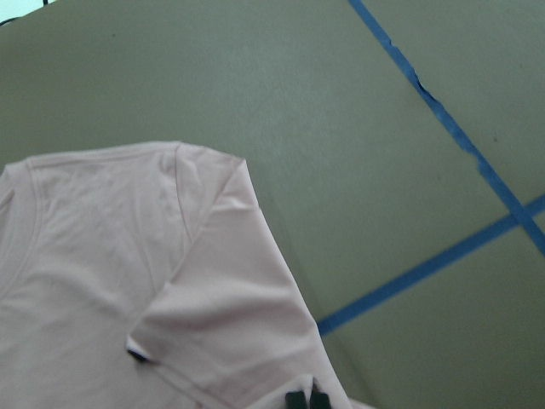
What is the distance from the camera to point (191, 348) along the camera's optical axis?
278mm

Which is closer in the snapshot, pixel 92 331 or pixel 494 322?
pixel 494 322

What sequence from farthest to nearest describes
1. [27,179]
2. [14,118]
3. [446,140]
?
[14,118] > [27,179] > [446,140]

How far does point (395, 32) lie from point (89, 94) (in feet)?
0.934

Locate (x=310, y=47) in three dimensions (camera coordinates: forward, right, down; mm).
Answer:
(358, 33, -142)

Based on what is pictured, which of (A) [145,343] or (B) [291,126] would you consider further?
(B) [291,126]

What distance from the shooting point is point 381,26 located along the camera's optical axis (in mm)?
357

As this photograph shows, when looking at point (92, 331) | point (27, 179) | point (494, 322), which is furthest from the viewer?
point (27, 179)

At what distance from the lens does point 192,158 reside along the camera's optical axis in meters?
0.327

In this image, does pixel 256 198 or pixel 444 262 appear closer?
pixel 444 262

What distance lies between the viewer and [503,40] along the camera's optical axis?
338mm

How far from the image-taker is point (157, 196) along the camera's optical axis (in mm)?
320

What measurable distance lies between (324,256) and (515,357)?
0.139m

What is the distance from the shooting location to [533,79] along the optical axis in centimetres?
32.3

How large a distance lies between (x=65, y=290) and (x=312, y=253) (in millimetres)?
191

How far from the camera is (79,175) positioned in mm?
335

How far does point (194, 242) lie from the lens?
0.303 metres

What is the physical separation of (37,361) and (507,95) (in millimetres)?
418

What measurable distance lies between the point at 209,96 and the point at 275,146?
8.0 centimetres

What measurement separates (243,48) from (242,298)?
22.6 centimetres

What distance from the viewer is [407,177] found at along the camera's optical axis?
30.6 centimetres

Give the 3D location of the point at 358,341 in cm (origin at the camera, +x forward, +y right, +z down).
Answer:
(26.9, 5.8, 9.4)

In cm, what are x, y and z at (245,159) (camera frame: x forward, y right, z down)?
(32.5, -2.3, -3.6)
